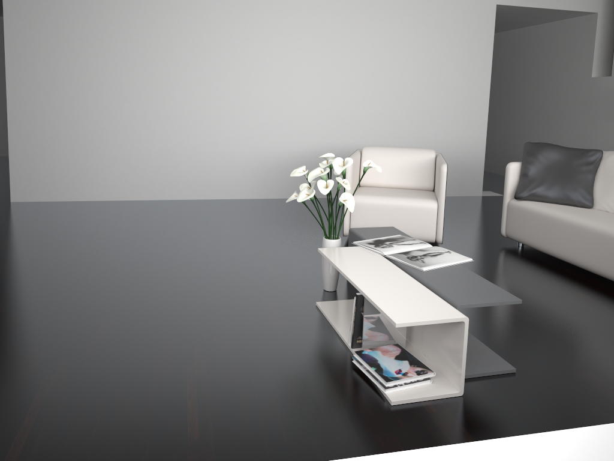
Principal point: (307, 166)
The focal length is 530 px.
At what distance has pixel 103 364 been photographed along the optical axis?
2.16m

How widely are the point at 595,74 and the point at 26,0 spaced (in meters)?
6.47

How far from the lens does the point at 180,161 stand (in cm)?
555

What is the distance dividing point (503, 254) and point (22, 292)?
3.20m

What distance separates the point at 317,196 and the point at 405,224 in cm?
207

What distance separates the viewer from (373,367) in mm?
2102

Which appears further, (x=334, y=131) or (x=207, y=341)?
(x=334, y=131)

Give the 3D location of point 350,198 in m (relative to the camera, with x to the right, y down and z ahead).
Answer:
(0.23, 0.17, 2.85)

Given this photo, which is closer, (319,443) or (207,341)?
(319,443)

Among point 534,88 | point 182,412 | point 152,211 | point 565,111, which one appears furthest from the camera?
point 534,88

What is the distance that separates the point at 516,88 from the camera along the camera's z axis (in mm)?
8042

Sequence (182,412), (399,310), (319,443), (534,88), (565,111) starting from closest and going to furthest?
1. (319,443)
2. (182,412)
3. (399,310)
4. (565,111)
5. (534,88)

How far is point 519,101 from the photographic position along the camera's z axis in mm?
7970

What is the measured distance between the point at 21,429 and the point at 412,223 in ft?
9.37

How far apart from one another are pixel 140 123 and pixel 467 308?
3.82 metres

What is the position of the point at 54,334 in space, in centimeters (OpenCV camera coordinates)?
(-115, 76, 241)

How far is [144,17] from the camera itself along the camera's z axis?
5.29 m

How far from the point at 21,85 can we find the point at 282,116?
2584 mm

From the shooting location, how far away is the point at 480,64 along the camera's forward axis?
620 cm

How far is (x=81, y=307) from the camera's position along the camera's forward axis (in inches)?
107

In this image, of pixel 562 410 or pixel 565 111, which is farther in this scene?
pixel 565 111

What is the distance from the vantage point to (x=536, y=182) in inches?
158

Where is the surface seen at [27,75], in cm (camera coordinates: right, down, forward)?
(-270, -88, 511)
